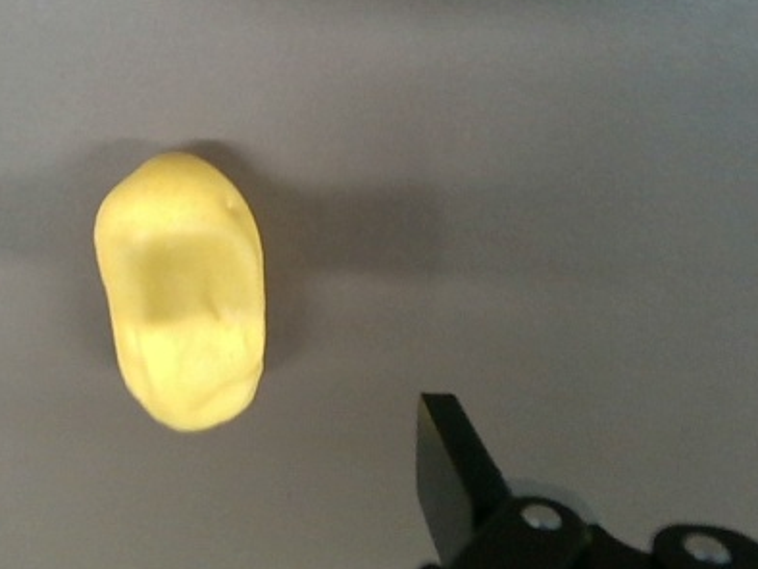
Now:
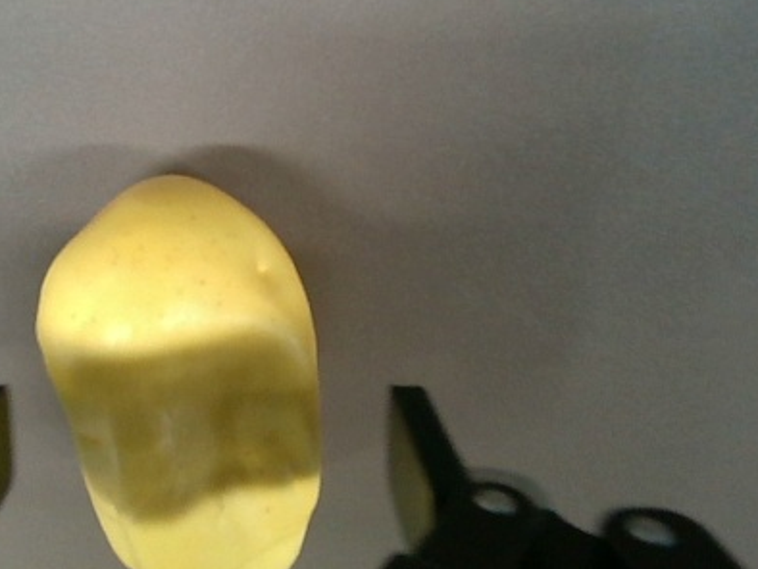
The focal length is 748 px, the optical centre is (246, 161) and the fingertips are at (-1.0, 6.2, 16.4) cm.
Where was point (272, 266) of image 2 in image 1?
[236, 205]
